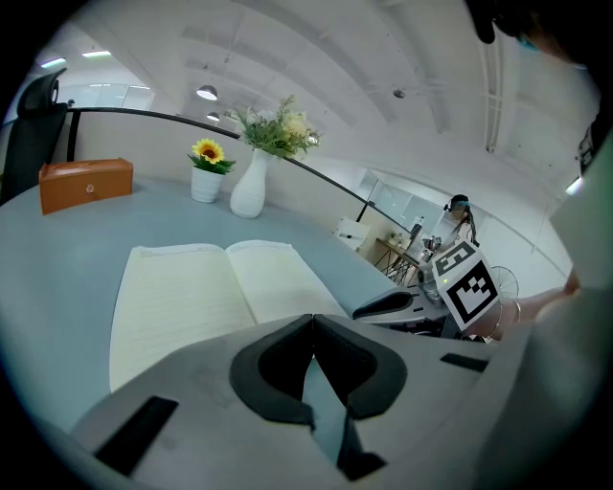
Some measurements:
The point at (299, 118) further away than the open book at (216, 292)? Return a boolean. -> True
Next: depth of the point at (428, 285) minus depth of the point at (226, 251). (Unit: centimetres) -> -7.8
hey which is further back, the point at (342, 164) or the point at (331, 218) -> point at (342, 164)
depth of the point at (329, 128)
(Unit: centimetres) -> 409.6
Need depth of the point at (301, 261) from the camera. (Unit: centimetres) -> 31.8
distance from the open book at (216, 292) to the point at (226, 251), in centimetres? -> 10.1
